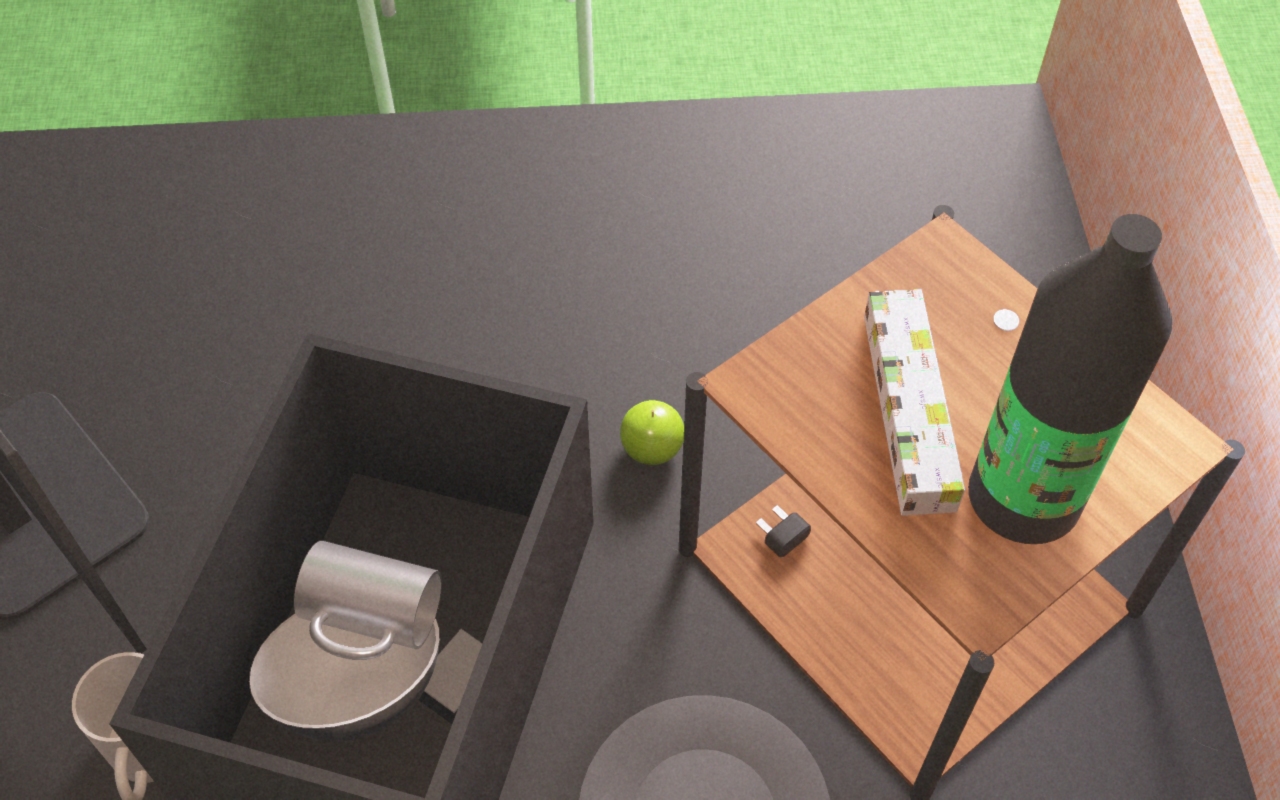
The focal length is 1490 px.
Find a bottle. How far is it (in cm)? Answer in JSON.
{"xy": [1072, 386], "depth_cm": 95.9}
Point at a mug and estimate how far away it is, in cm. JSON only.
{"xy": [366, 599], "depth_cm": 125.2}
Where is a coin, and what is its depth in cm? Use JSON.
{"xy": [1006, 320], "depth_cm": 124.2}
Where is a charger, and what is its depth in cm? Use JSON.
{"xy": [785, 532], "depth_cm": 142.6}
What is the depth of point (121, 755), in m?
1.243
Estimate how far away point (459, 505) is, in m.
1.473
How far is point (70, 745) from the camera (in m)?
1.338
